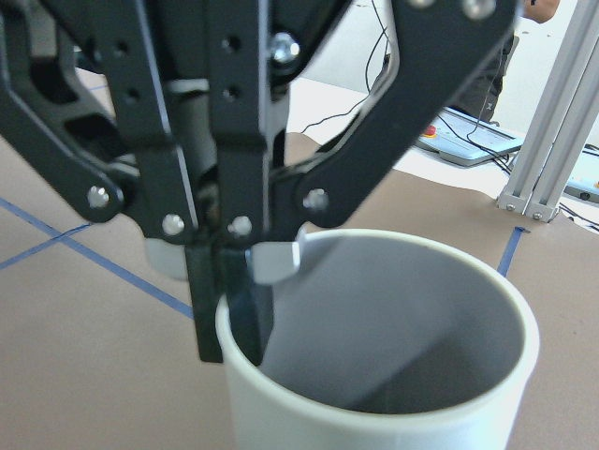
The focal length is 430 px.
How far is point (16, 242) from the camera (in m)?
0.43
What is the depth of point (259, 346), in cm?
12.2
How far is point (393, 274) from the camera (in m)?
0.15
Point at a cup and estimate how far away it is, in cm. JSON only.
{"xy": [402, 347], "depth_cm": 15.7}
